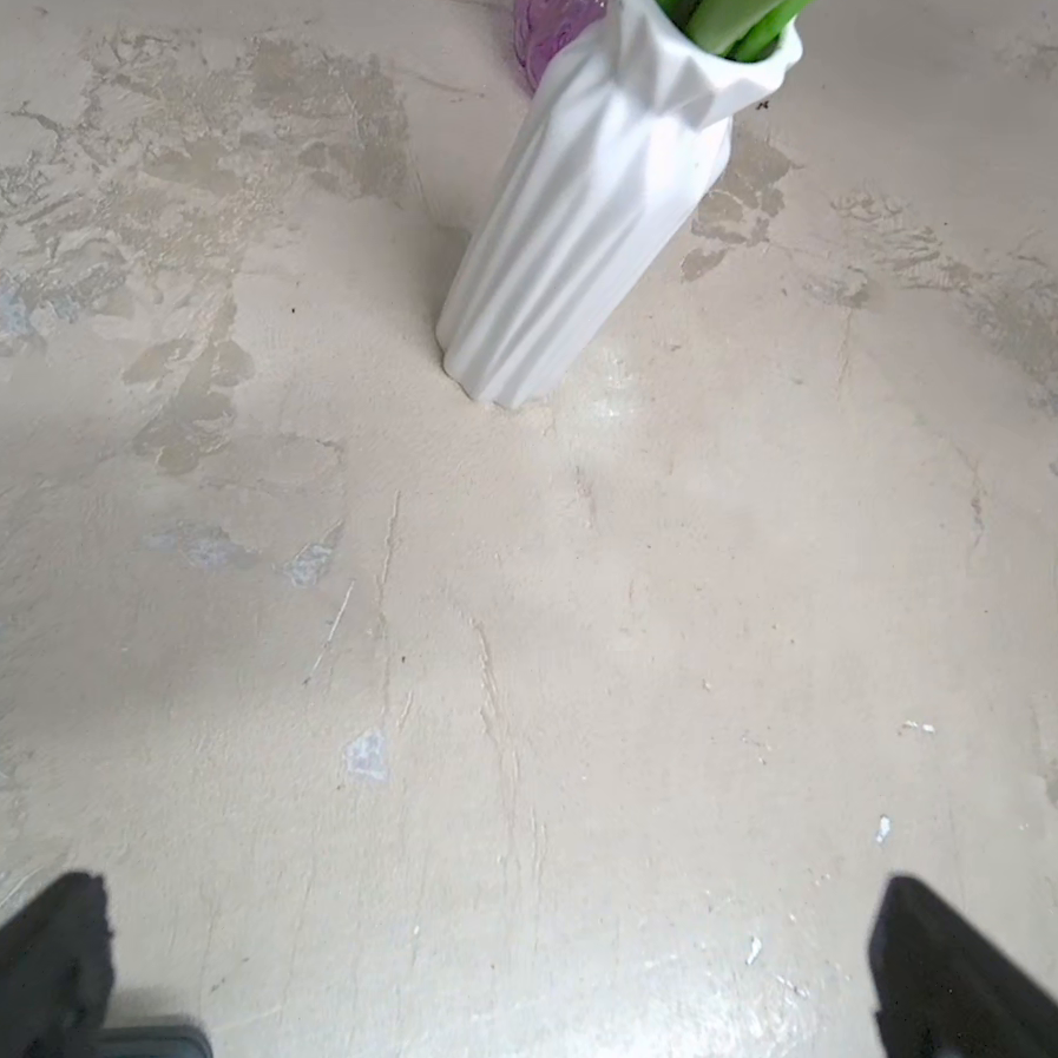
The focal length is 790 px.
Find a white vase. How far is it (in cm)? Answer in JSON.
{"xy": [626, 132], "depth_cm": 21.3}
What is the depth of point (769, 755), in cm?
33.7
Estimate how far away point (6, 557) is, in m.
0.28
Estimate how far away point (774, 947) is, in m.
0.31
